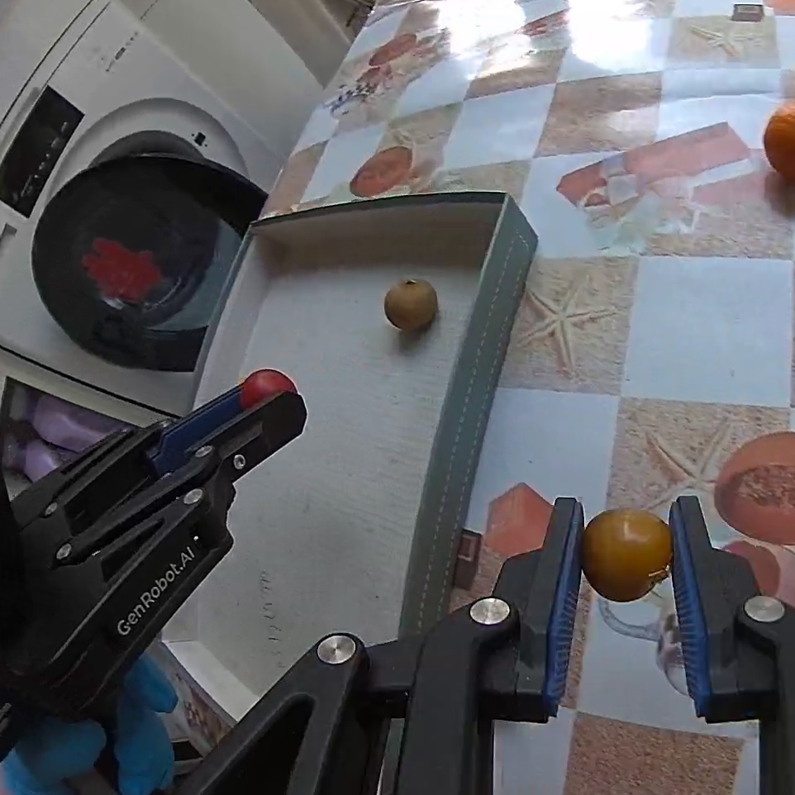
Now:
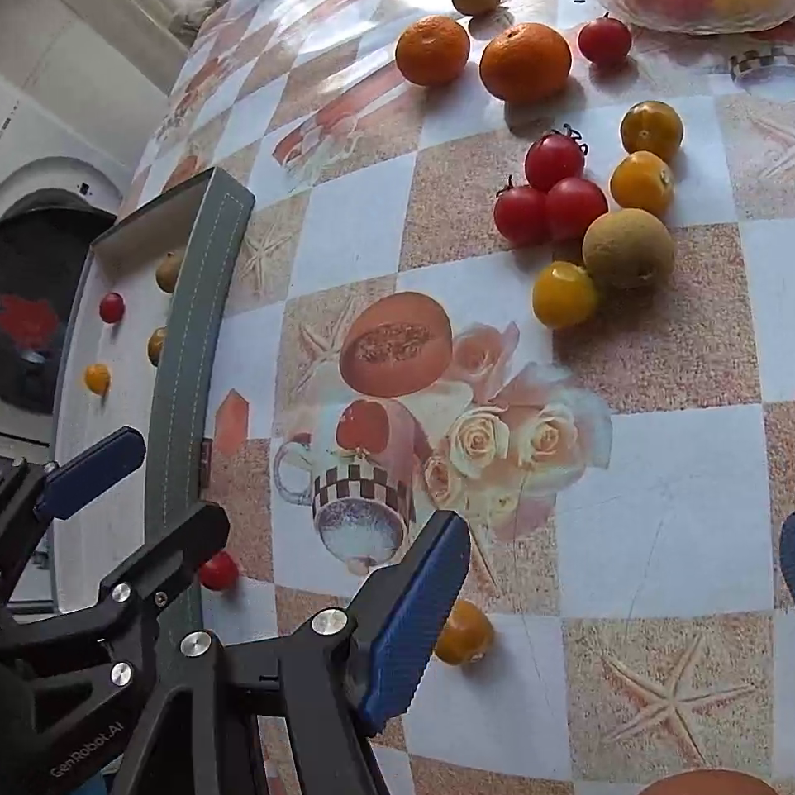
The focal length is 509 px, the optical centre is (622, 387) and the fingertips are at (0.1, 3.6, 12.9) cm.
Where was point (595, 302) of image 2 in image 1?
out of view
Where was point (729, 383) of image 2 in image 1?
out of view
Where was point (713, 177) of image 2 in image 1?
out of view
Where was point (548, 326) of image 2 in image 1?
out of view
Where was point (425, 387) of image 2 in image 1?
out of view
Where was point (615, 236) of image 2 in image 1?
out of view
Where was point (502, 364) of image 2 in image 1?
out of view
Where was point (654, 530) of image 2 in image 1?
out of view
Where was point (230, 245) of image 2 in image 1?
[513, 296]
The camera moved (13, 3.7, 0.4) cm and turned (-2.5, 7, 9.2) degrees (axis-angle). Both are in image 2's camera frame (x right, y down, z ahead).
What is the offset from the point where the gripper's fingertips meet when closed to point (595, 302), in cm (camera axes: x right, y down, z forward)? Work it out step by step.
Same point in image 1: out of view, so can't triangulate
Depth by eye ~ 15.6 cm
Right of the camera = (x - centre x) * depth / focal length = (595 - 622) * 15.6 / 509 = -0.8 cm
Down from the camera = (y - centre y) * depth / focal length = (302 - 387) * 15.6 / 509 = -2.6 cm
From the fingertips = (right, down, depth) - fingertips = (-0.8, -2.6, 15.6) - (0.1, 3.6, 12.9) = (-0.9, -6.2, 2.7) cm
Would closing now pinch that exact spot? no
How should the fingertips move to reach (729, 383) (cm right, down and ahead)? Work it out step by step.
Same point in image 1: out of view, so can't triangulate
Depth by eye ~ 15.5 cm
Right of the camera = (x - centre x) * depth / focal length = (729 - 622) * 15.5 / 509 = 3.3 cm
Down from the camera = (y - centre y) * depth / focal length = (383 - 387) * 15.5 / 509 = -0.1 cm
From the fingertips = (right, down, depth) - fingertips = (3.3, -0.1, 15.5) - (0.1, 3.6, 12.9) = (3.2, -3.7, 2.6) cm
Would closing now pinch that exact spot? no
